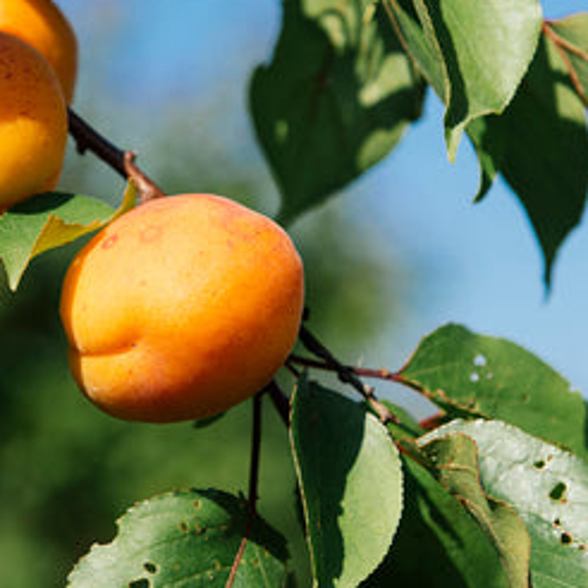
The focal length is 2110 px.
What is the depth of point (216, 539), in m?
0.391
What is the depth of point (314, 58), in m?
0.530
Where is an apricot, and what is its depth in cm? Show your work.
Location: (182, 309)
Edges: (72, 371), (292, 242)
Span in the image = √((292 - 72)² + (371 - 242)²) = 255 px
Real span ≈ 4.6 cm
Depth = focal length × real span / span in the image = 2110 × 4.6 / 255 = 38.1 cm
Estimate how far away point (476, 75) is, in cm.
40.6
